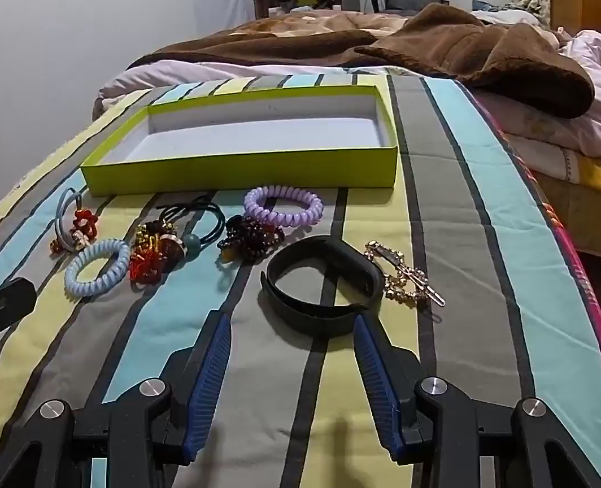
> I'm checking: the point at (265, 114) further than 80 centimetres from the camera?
no
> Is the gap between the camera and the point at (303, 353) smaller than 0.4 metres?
yes
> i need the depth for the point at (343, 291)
Somewhere near 18.8 centimetres.
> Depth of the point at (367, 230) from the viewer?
Maybe 22.3 centimetres.
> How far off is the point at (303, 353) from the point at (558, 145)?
Just about 63.9 centimetres.
